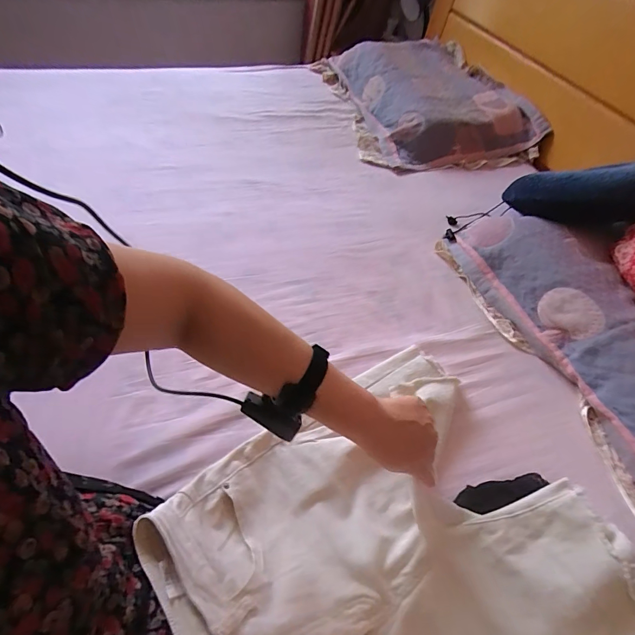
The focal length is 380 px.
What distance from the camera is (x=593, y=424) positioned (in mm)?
594

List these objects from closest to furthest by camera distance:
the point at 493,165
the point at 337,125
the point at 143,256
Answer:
the point at 143,256
the point at 493,165
the point at 337,125

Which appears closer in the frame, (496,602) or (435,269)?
(496,602)

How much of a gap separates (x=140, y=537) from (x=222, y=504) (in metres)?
0.101

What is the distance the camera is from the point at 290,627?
36.7 cm

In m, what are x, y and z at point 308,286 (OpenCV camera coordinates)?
(-0.018, -0.059, 0.736)

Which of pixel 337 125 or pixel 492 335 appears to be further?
pixel 337 125

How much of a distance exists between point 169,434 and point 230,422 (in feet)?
0.284

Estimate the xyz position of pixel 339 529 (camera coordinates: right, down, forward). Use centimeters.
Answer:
(2.8, 26.4, 47.4)

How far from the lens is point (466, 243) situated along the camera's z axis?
0.817 m

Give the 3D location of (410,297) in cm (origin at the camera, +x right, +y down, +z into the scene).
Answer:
(18.1, -3.9, 74.1)

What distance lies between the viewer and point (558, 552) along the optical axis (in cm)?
44.6

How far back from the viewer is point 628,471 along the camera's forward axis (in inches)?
21.71

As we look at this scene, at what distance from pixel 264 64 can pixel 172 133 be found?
0.615m

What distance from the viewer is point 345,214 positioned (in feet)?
2.936

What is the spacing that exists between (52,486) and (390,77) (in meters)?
1.346

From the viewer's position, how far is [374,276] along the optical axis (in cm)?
77.0

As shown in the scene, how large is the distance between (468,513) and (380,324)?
330 millimetres

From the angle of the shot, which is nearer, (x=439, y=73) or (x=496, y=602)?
(x=496, y=602)

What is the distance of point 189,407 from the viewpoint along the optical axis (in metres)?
0.568

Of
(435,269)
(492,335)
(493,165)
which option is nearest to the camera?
(492,335)

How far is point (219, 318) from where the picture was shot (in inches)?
13.88

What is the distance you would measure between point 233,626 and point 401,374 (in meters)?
0.385
